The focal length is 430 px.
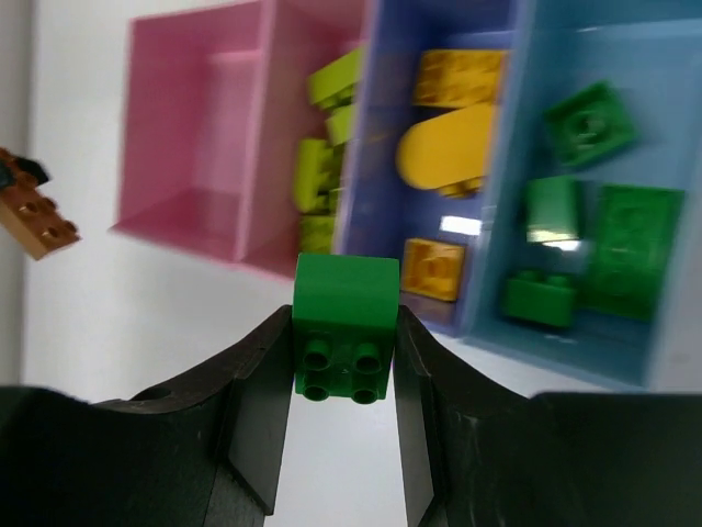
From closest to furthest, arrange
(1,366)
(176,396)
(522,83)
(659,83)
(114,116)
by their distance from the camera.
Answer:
(176,396) < (522,83) < (659,83) < (114,116) < (1,366)

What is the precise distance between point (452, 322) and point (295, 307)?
0.102 metres

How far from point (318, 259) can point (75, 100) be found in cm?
53.8

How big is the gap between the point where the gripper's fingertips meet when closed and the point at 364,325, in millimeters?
22

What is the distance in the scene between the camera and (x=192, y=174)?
1.298ft

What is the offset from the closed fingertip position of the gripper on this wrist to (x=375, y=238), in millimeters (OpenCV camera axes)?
(15, -32, 106)

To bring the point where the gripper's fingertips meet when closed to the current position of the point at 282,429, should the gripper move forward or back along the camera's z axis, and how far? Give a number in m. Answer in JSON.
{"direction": "back", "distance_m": 0.030}

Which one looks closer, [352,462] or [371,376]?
[371,376]

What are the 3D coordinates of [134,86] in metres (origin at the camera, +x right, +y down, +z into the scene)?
(-0.181, -0.139, 0.341)

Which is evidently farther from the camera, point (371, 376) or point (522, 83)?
point (522, 83)

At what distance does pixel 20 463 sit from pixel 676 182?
0.837 ft

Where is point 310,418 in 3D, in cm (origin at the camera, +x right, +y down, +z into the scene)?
(-3.9, 12.4, 33.5)

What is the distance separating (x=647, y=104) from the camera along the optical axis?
21.2cm

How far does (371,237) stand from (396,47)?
0.104 m

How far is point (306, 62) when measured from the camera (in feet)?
0.916

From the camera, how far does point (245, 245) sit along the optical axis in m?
0.276

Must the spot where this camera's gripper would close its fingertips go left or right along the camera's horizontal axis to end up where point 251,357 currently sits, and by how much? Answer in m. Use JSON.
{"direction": "left", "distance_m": 0.019}

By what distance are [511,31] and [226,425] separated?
0.248 m

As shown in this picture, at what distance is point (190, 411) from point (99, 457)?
17 mm

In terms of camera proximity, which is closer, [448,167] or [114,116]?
[448,167]

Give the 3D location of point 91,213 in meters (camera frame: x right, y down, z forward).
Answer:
(-0.317, -0.055, 0.502)

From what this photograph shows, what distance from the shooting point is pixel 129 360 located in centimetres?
46.8

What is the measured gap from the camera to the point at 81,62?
503 millimetres

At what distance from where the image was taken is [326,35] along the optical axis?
281 millimetres

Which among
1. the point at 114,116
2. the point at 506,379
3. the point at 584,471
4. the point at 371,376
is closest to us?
the point at 584,471

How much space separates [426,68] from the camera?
24.6cm

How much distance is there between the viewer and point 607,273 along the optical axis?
213 mm
